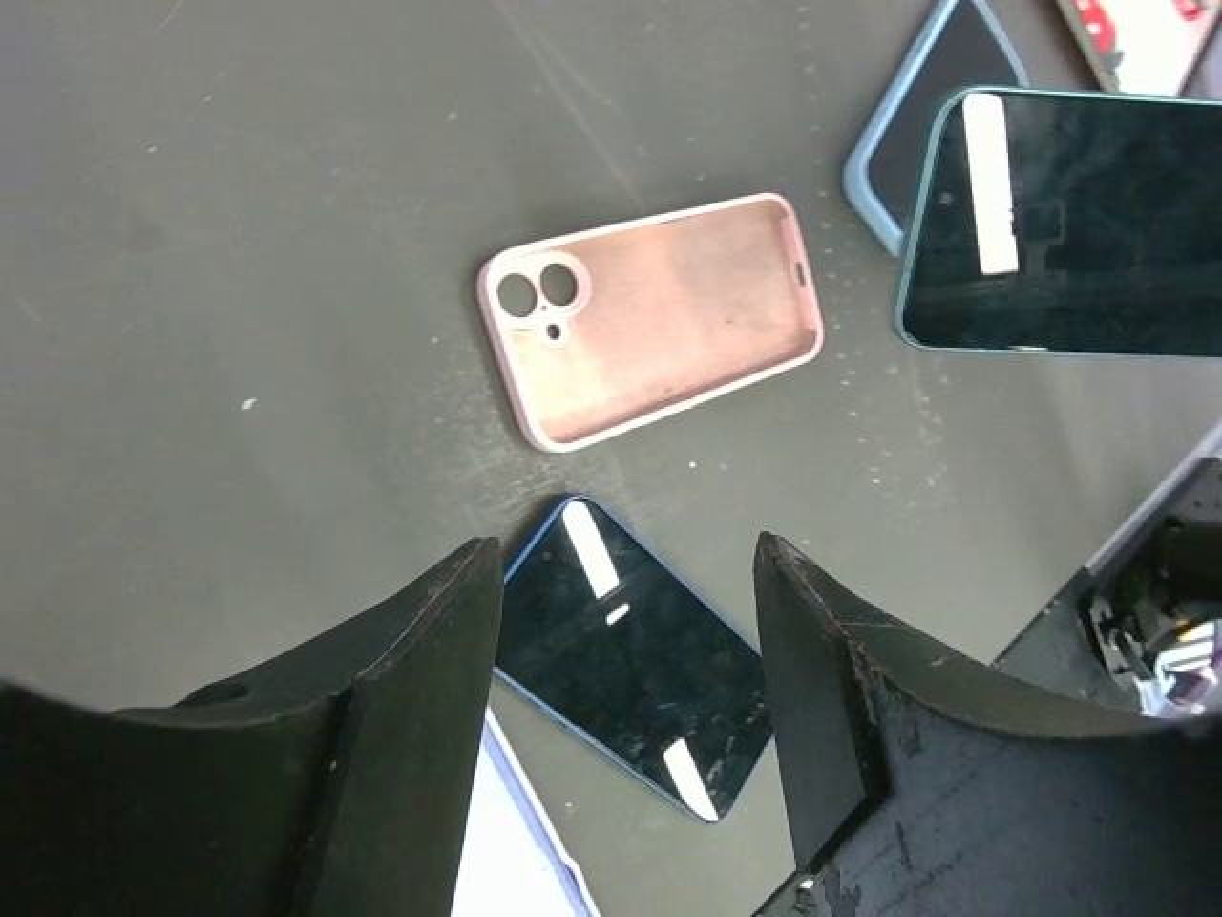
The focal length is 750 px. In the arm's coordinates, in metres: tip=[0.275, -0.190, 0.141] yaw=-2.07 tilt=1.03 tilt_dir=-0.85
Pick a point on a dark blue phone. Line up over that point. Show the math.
Dark blue phone: pixel (631, 660)
Where the gripper would land: (448, 537)
Offset right in the picture ≈ 0.069 m
Offset up in the picture ≈ -0.048 m
Picture right, in the arm's axes = (cos(yaw), sin(yaw)) = (cos(-2.07), sin(-2.07)) = (-0.479, -0.878)
Picture up, in the arm's axes = (-sin(yaw), cos(yaw)) = (0.878, -0.479)
Move = offset right × picture right + offset up × picture up = 0.069 × (-0.479, -0.878) + (-0.048) × (0.878, -0.479) = (-0.075, -0.038) m
Target = tip + move = (0.275, -0.190) + (-0.075, -0.038) = (0.200, -0.228) m
Distance to move = √((-0.075)² + (-0.038)²) = 0.084 m
Lined up before the move (within 0.02 m)? 0.084 ≥ 0.02, so no
